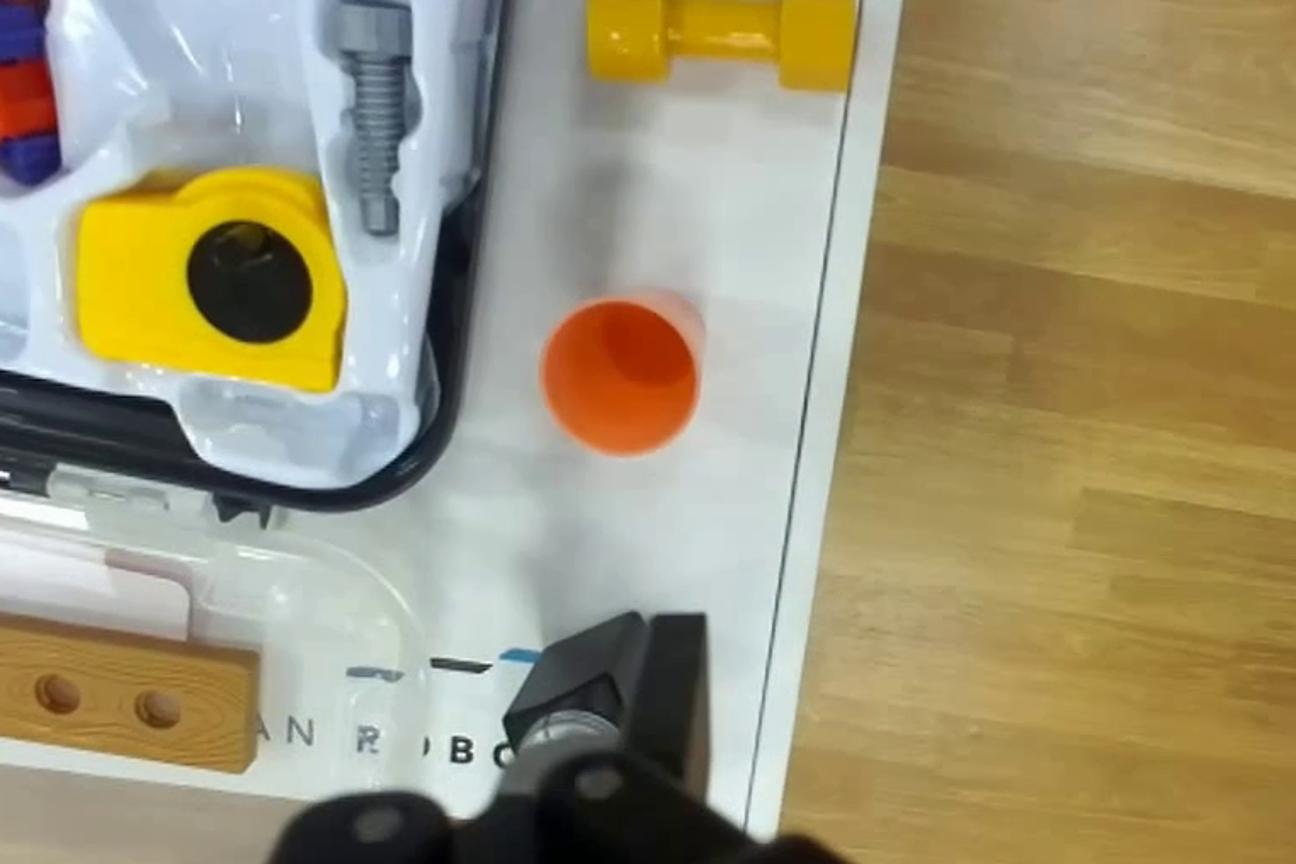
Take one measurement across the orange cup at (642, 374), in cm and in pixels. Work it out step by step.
Physical size ≈ 4.3 cm
Endpoints: (541, 374), (698, 374)
Apparent size = 698 - 541 = 157 px
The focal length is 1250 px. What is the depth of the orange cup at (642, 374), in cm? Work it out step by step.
Depth = focal length × physical size / apparent size = 1250 × 4.3 / 157 = 34.2 cm
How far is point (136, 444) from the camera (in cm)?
32.7
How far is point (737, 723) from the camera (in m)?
0.41
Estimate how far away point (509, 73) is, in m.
0.34
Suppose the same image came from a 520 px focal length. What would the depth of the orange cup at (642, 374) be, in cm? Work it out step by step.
Depth = focal length × physical size / apparent size = 520 × 4.3 / 157 = 14.2 cm
